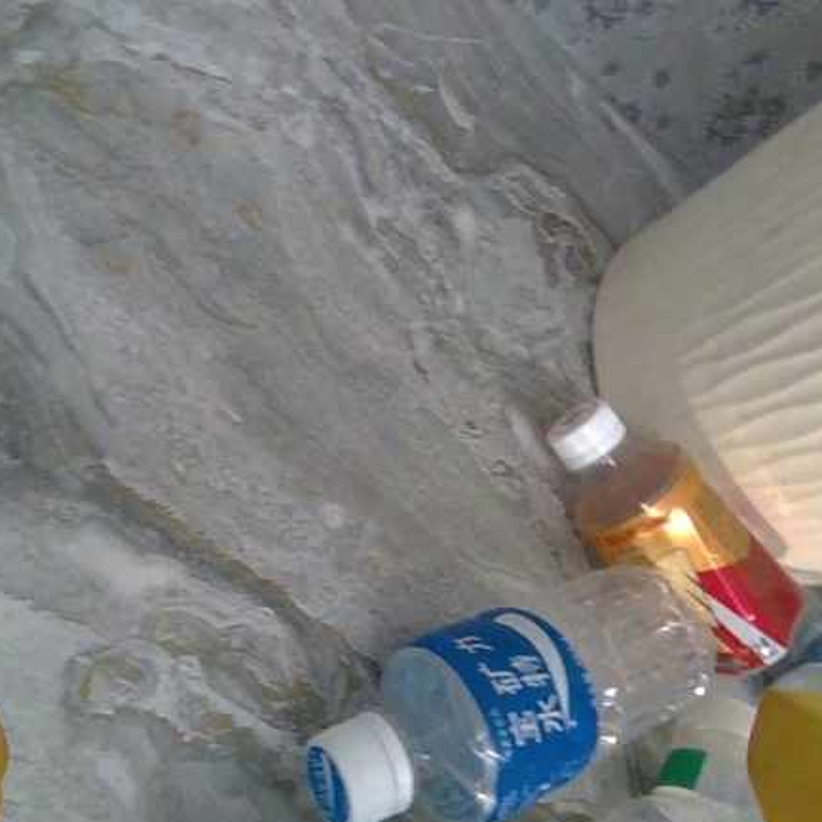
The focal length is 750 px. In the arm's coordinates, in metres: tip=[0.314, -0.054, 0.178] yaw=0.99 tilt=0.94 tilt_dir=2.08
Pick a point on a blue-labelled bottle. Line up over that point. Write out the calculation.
Blue-labelled bottle: at (536, 701)
Going straight down, the gripper lands at: (86, 731)
Gap right in the image ≈ 0.120 m
Gap up in the image ≈ 0.008 m
Image right, in the arm's axes = (cos(yaw), sin(yaw)) = (cos(0.99), sin(0.99)) = (0.549, 0.836)
Image up, in the arm's axes = (-sin(yaw), cos(yaw)) = (-0.836, 0.549)
Move = gap right × image right + gap up × image up = 0.120 × (0.549, 0.836) + 0.008 × (-0.836, 0.549) = (0.059, 0.105) m
Goal = tip + move = (0.314, -0.054) + (0.059, 0.105) = (0.373, 0.051) m
Distance to move = √(0.059² + 0.105²) = 0.120 m
Lined up before moving (within 0.02 m)? 0.120 ≥ 0.02, so no
